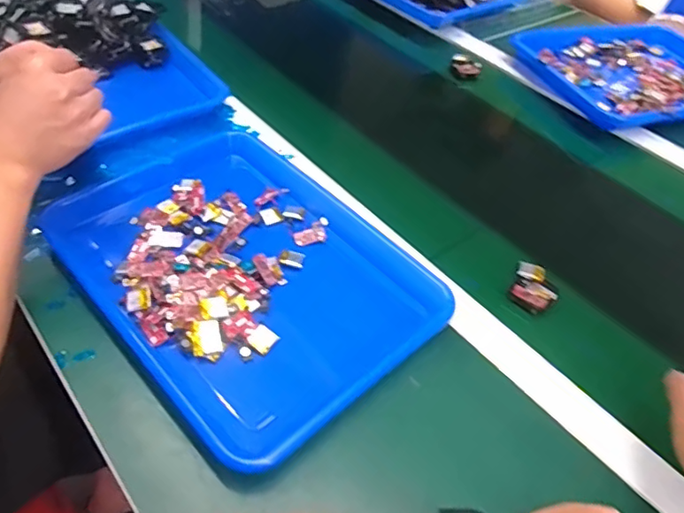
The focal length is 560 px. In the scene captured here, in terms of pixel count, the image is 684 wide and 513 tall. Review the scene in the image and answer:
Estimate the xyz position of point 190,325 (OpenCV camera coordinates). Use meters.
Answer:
(-0.125, 0.057, 0.452)

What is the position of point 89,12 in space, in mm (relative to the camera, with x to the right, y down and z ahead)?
(-321, -310, 688)

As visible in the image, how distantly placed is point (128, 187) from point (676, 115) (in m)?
0.686

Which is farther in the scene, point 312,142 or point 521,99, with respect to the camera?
point 312,142

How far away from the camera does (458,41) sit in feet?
2.916

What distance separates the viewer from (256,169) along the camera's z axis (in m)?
0.624

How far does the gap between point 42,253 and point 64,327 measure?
3.64 inches

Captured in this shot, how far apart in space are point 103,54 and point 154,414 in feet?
1.611

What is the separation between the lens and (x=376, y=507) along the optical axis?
0.399 m

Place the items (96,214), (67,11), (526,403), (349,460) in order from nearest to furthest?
(349,460), (526,403), (96,214), (67,11)

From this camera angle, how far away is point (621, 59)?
871 mm

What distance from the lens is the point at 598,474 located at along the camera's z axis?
0.430m

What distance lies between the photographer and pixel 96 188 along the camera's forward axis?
1.753 feet

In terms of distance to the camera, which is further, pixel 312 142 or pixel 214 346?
pixel 312 142

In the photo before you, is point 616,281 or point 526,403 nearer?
point 526,403

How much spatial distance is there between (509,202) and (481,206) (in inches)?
2.58

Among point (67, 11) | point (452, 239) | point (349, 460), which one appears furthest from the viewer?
point (452, 239)

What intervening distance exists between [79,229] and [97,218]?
2.1 cm

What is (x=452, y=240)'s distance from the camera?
55.28 inches

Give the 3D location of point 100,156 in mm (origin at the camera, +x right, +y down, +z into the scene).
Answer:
(-260, -108, 582)

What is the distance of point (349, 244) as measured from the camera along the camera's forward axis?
550mm

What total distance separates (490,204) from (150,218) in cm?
104.3

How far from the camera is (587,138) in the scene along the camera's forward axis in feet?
2.658
